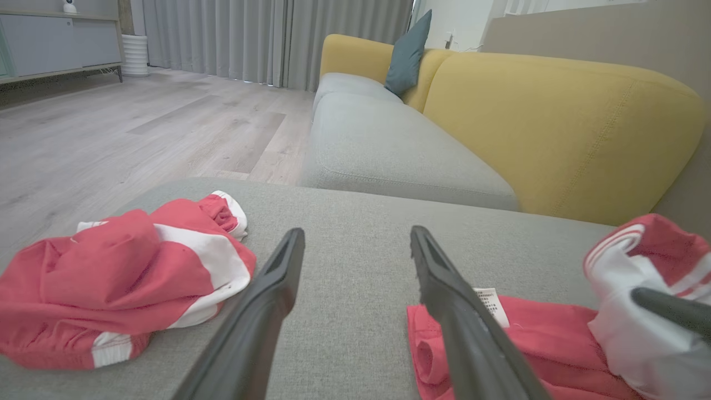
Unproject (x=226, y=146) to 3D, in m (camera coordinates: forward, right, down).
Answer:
(1.477, -0.706, -0.359)

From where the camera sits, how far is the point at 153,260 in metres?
0.190

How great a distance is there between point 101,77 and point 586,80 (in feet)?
11.373

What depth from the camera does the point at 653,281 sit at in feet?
0.477

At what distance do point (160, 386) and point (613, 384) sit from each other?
309 mm

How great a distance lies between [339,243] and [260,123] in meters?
1.878

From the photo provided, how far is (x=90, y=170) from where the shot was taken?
103.7 centimetres

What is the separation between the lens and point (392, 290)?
268 millimetres

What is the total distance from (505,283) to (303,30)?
3.737 m

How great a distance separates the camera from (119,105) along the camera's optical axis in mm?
1745

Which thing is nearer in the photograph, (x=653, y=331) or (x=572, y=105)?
(x=653, y=331)

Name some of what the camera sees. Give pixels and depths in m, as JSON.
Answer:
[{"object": "yellow sofa", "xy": [555, 121], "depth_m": 0.673}, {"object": "garment", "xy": [555, 333], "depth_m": 0.209}]

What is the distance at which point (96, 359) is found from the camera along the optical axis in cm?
16.3

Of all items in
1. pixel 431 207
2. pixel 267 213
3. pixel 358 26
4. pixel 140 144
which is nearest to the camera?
pixel 267 213

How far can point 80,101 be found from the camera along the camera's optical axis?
1698mm

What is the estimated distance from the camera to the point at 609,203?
2.090ft

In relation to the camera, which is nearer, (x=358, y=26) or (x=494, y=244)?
(x=494, y=244)

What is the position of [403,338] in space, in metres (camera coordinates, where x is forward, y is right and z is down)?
(0.226, 0.040, 0.105)
